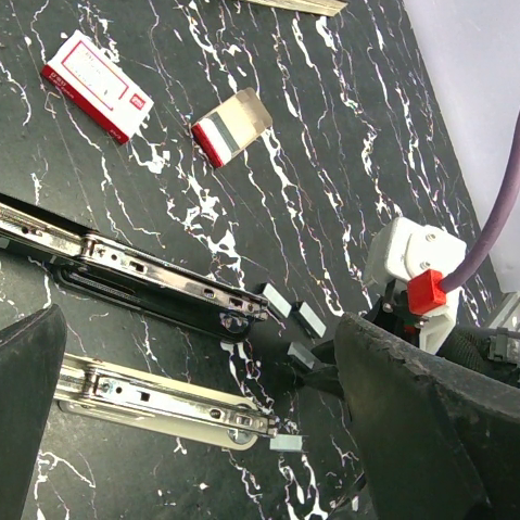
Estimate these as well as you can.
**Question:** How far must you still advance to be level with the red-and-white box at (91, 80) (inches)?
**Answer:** 8.1in

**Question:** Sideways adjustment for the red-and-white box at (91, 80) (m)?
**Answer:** Left 0.071m

